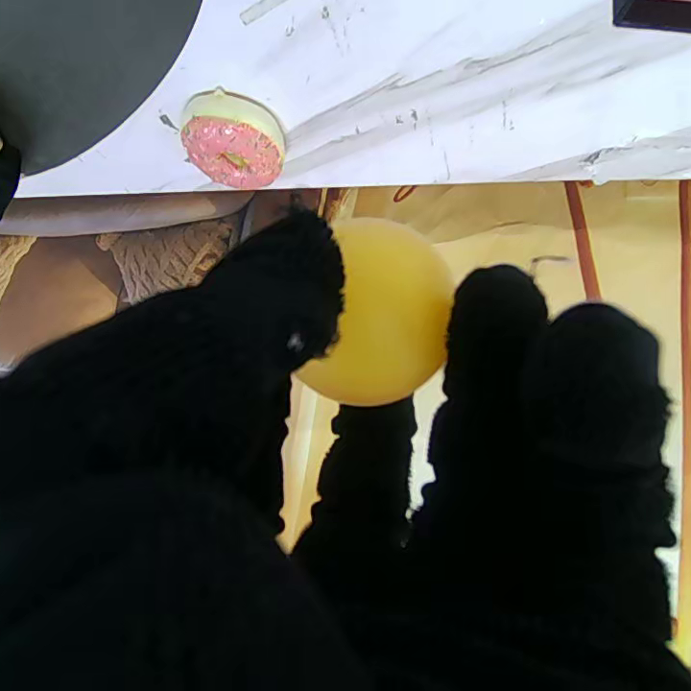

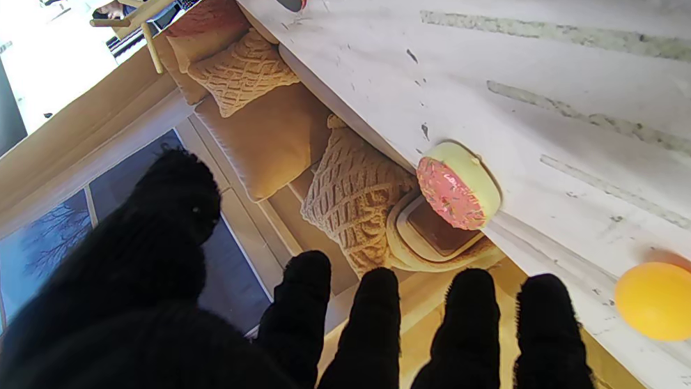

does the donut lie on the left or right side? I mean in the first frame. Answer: left
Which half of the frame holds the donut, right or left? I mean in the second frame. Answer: right
